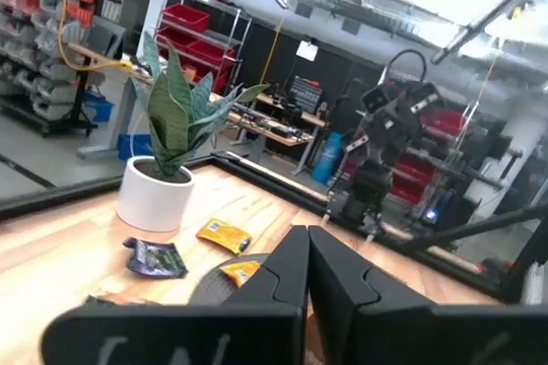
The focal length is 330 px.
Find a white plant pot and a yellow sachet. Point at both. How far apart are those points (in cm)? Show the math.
White plant pot: pixel (152, 199), depth ≈ 42.8 cm
Yellow sachet: pixel (218, 231), depth ≈ 49.1 cm
Difference across the image ≈ 9.1 cm
Depth difference = 49.1 - 42.8 = 6.3 cm
Distance = √(difference across the image² + depth difference²) = √(9.1² + 6.3²) = 11.1 cm
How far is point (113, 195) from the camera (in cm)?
49.2
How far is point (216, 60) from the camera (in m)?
4.75
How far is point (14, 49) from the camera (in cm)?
254.9
